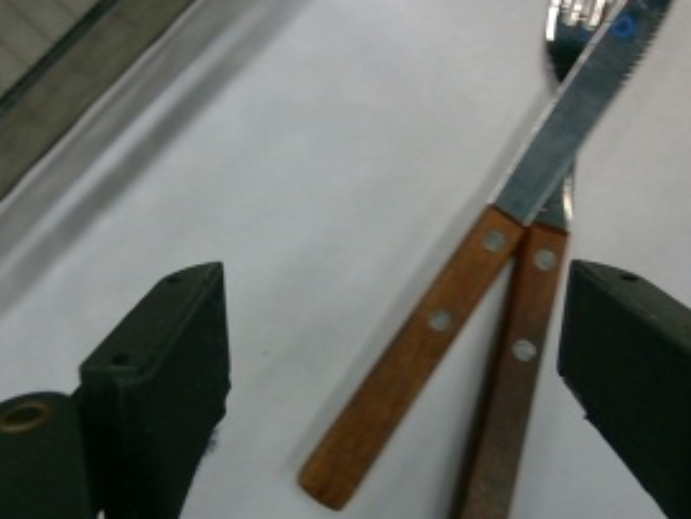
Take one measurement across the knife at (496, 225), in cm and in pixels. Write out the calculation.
True size ~ 1.4 cm
Endpoints: (480, 215), (520, 241)
Size in the image = sqrt((520 - 480)**2 + (241 - 215)**2) = 48 px
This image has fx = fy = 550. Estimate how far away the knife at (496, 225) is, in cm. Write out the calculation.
Distance = focal length * true size / size in the image = 550 * 1.4 / 48 = 16.0 cm
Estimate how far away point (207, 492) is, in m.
0.162
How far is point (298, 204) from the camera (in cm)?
16.9
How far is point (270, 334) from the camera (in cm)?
16.6
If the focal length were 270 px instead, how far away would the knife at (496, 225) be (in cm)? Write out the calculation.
Distance = focal length * true size / size in the image = 270 * 1.4 / 48 = 7.9 cm
